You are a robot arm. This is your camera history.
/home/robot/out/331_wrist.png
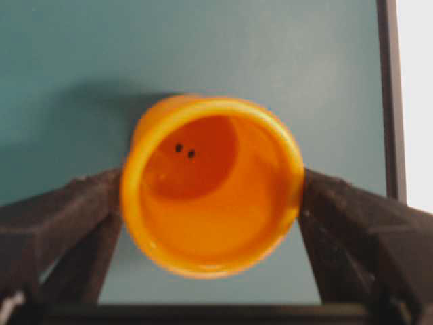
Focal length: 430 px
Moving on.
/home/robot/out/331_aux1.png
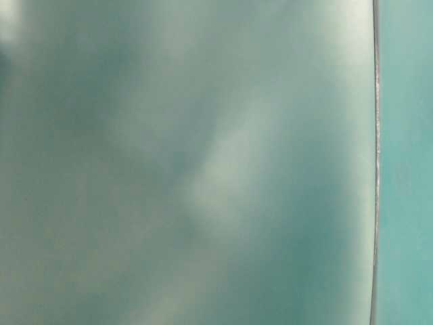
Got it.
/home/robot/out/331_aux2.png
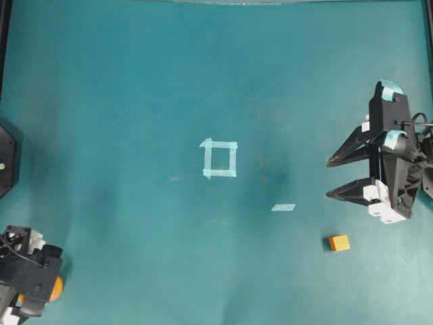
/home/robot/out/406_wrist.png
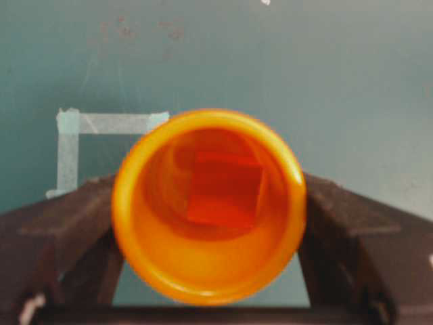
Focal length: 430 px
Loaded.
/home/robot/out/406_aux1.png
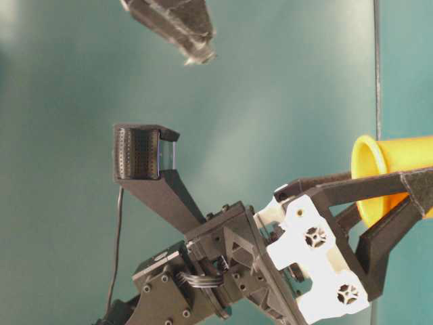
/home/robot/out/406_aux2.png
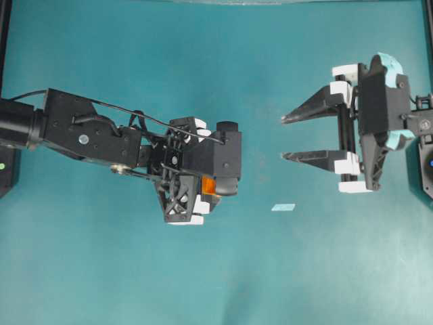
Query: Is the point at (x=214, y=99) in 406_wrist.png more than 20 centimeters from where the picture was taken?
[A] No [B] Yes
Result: B
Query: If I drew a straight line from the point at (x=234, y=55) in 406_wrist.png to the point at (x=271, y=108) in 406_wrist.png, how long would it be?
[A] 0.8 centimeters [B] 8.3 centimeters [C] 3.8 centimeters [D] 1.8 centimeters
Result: C
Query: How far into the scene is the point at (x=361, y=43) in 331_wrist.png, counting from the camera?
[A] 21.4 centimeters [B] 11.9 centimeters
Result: A
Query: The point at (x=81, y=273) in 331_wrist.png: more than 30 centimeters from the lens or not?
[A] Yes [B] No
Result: B
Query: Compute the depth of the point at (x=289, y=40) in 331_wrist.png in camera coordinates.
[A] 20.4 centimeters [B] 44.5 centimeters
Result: A
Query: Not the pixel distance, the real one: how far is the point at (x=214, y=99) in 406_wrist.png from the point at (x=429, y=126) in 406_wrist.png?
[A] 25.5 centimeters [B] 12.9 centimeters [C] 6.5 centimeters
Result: B
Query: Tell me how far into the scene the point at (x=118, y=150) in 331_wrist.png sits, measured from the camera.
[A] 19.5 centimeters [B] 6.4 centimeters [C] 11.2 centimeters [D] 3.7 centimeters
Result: A
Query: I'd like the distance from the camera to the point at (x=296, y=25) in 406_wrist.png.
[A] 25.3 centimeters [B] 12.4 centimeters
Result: A
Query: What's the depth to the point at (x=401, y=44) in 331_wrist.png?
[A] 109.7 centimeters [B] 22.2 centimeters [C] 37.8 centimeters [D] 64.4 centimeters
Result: B
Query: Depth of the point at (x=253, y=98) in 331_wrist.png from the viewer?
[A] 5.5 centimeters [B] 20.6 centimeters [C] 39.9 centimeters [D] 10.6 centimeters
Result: B
